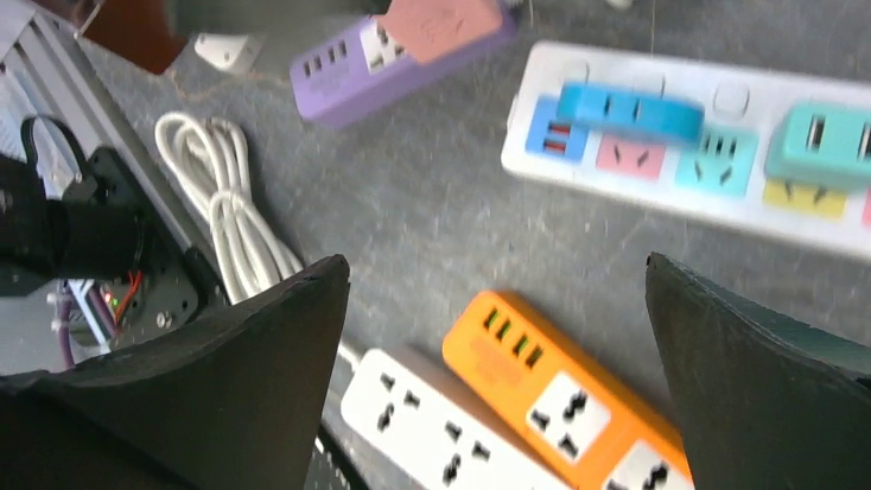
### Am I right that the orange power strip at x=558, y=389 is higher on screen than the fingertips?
no

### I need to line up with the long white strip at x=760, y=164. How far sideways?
right: 12.7 centimeters

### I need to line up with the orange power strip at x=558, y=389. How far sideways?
right: 3.1 centimeters

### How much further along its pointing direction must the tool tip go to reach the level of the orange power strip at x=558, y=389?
~1.3 centimeters

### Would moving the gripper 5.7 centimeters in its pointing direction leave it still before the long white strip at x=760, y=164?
yes

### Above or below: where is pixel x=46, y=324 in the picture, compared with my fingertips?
below

